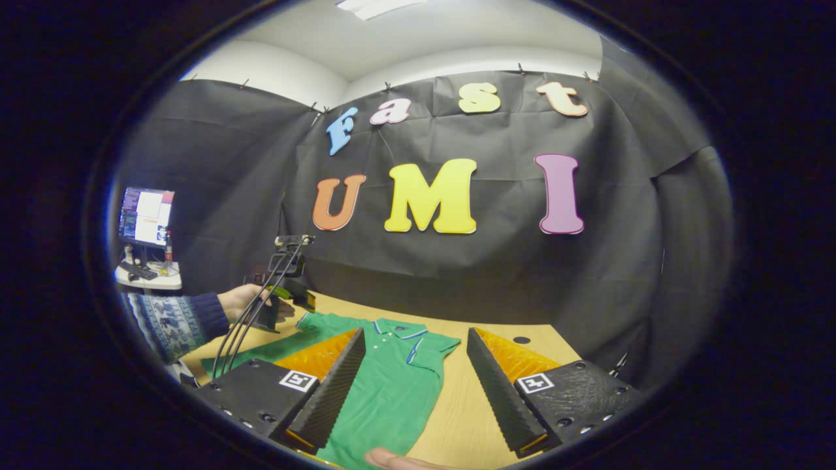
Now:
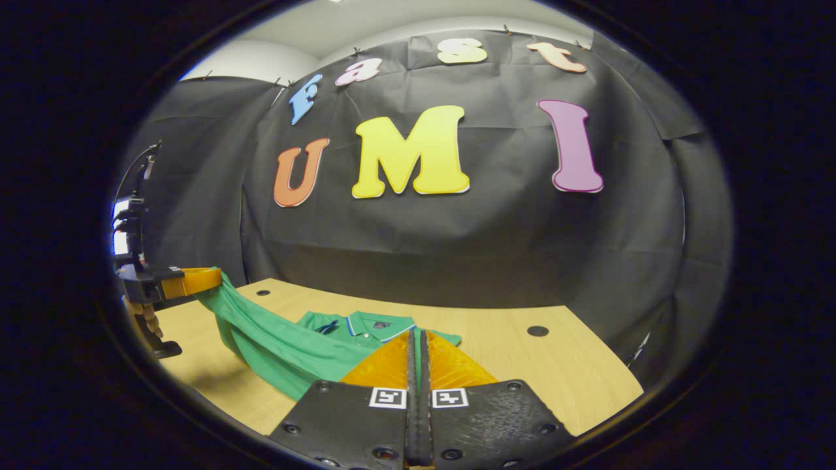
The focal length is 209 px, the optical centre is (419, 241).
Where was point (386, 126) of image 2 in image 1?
[414, 173]
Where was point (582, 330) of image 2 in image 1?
[558, 342]
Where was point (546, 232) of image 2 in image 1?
[533, 264]
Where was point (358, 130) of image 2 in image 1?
[391, 173]
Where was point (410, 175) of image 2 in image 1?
[431, 217]
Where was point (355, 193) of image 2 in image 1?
[387, 227]
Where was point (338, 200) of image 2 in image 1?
[371, 229]
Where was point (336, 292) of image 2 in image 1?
[362, 303]
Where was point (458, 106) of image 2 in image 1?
[472, 160]
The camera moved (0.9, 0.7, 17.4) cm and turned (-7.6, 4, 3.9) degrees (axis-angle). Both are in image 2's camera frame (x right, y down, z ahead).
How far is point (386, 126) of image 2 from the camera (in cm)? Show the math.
In image 1: (414, 173)
Lens distortion: too large to triangulate
Depth by eye ≈ 57.3 cm
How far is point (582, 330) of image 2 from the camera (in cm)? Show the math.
In image 1: (558, 342)
Lens distortion: too large to triangulate
Depth by eye ≈ 34.0 cm
